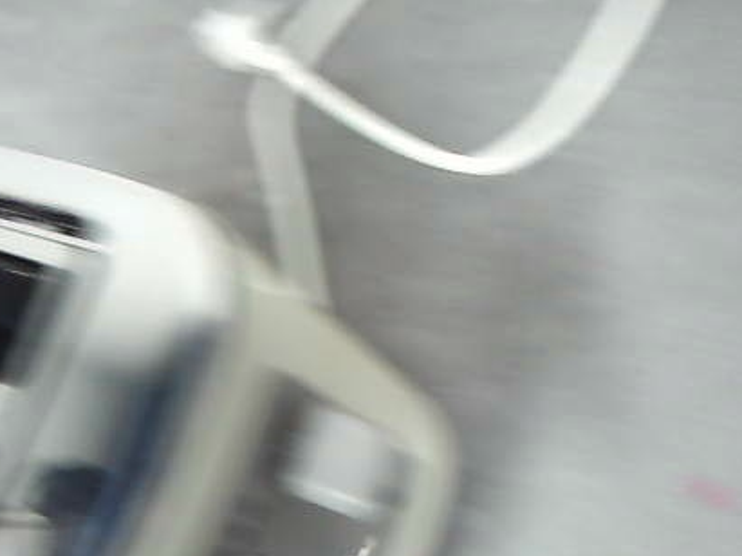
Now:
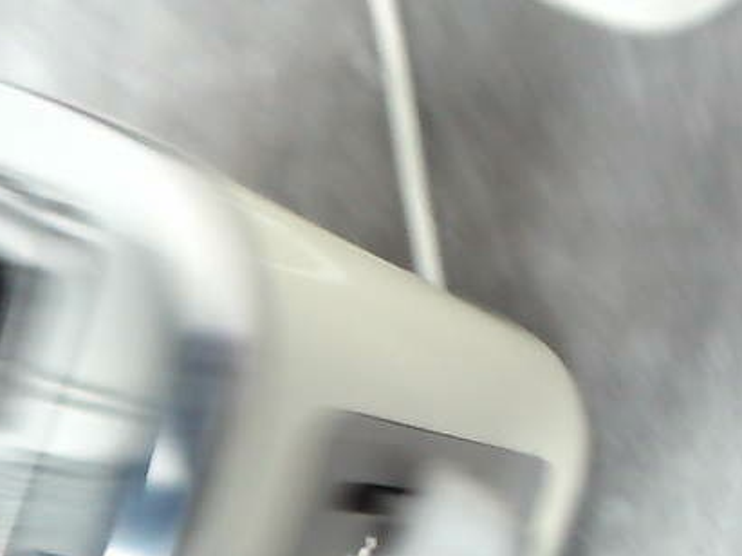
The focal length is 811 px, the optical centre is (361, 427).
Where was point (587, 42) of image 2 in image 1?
[434, 182]
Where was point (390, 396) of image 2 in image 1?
[317, 363]
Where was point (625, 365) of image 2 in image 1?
[471, 407]
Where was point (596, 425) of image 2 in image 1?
[451, 452]
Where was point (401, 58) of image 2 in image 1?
[292, 189]
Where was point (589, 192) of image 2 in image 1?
[439, 284]
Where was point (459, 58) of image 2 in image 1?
[338, 190]
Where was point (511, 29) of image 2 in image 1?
[378, 172]
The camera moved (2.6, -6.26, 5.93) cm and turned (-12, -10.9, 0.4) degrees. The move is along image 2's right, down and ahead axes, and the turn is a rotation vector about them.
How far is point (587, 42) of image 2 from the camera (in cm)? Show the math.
Match in image 1: (434, 182)
Lens distortion: small
Corrected for the turn = (434, 182) rotated by (12, 10.9, -0.4) degrees = (607, -35)
Disparity in y = -35 - 42 = -77 px
Pixels from centre = -35 - 427 = -462 px
Depth = (focal length × move down - pixels from centre × move ahead) / disparity = (811 × (-6.26) - (-462) × 5.93) / (-77) = (-5076.86 - (-2739.66)) / (-77) = -2337.2 / (-77) = 30.4 cm
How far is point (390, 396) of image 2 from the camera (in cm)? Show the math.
Match in image 1: (317, 363)
Lens distortion: small
Corrected for the turn = (317, 363) rotated by (12, 10.9, -0.4) degrees = (473, 185)
Disparity in y = 185 - 396 = -211 px
Pixels from centre = 185 - 427 = -242 px
Depth = (focal length × move down - pixels from centre × move ahead) / disparity = (811 × (-6.26) - (-242) × 5.93) / (-211) = (-5076.86 - (-1435.06)) / (-211) = -3641.8 / (-211) = 17.3 cm
